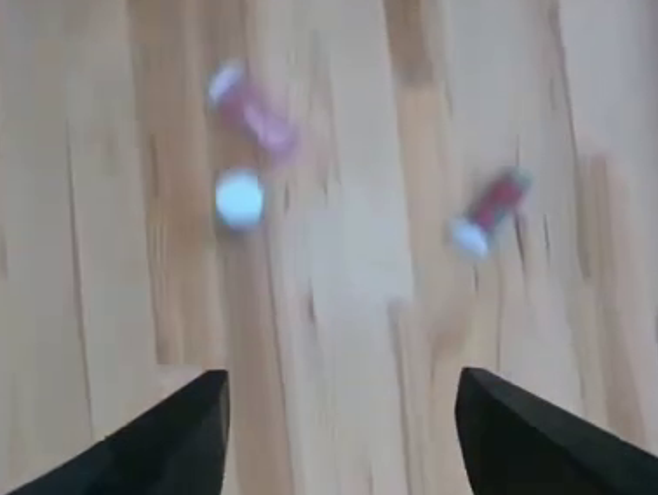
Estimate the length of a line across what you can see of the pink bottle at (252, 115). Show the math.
True size: about 6.9 cm
Edges: (216, 74), (288, 157)
Size in pixels = sqrt((288 - 216)^2 + (157 - 74)^2) = 110 px
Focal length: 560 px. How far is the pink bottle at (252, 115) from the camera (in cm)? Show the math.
Distance = focal length * true size / size in pixels = 560 * 6.9 / 110 = 35.1 cm
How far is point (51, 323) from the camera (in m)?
0.354
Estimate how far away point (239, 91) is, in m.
0.372
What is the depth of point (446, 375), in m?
0.383
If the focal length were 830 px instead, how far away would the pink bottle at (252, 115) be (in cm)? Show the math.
Distance = focal length * true size / size in pixels = 830 * 6.9 / 110 = 52.1 cm
